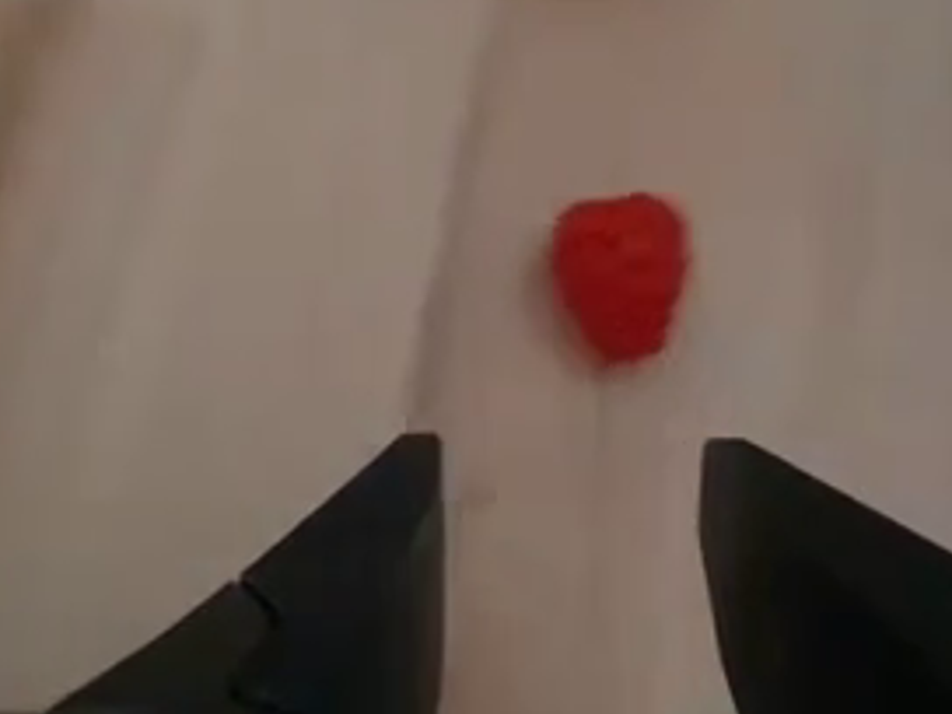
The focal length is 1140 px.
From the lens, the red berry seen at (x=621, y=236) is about one hundred eighty millimetres away.
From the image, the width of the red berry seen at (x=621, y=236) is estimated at twenty-one millimetres.
